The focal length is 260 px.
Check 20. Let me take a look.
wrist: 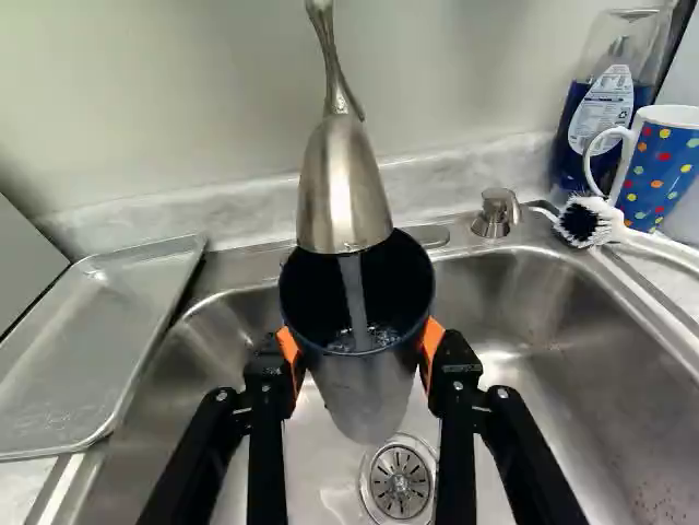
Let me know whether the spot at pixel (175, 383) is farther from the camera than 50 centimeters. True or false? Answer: false
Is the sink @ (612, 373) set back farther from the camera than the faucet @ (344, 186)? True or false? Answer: true
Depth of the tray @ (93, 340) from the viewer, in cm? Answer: roughly 33.7 centimeters
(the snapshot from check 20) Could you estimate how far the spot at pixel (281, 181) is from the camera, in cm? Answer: roughly 41.2 centimeters
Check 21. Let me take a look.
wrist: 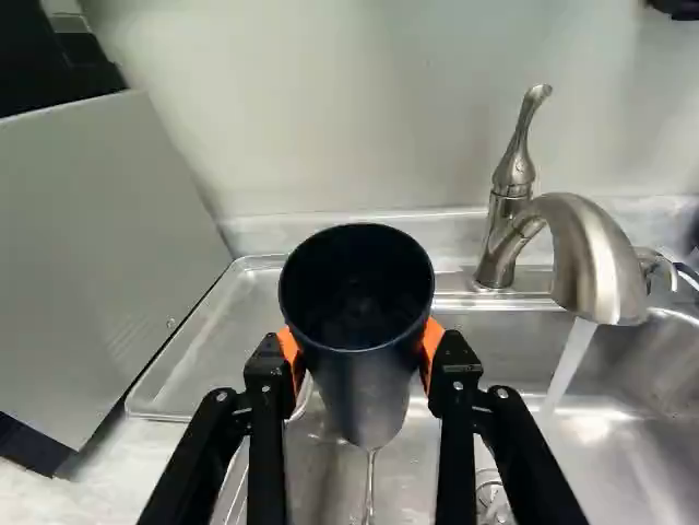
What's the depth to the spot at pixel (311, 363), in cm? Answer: roughly 11.4 centimeters
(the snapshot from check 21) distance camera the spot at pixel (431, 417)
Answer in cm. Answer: roughly 47.4 centimeters
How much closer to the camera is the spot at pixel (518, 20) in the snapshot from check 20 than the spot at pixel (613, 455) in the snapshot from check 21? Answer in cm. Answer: 7.1 centimeters
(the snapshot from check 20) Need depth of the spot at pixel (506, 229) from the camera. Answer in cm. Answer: roughly 38.1 centimeters
